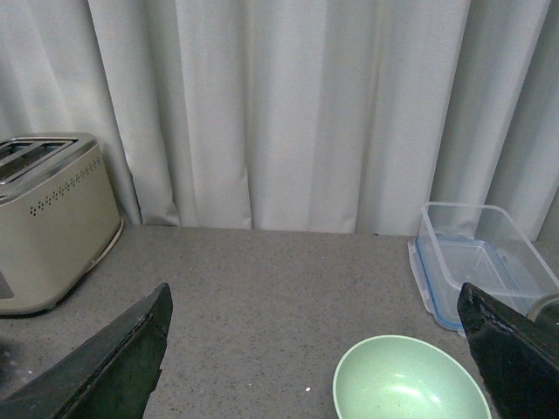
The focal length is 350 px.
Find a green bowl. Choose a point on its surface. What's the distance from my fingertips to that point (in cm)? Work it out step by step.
Where the fingertips would meet: pixel (307, 292), depth ≈ 10.0 cm
Green bowl: pixel (390, 377), depth ≈ 36.9 cm
Forward = object depth − fingertip depth = 36.9 − 10.0 = 26.9 cm
Right of the fingertips ≈ 11.1 cm
Down from the fingertips ≈ 15.2 cm
Straight-line distance = √(forward² + right² + down²) = √(26.9² + 11.1² + 15.2²) = 32.8 cm
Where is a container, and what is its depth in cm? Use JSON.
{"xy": [466, 243], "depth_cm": 59.8}
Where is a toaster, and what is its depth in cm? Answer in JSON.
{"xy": [61, 222], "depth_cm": 47.9}
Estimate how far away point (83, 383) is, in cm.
6.3
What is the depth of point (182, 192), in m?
0.633
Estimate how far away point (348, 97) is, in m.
0.517
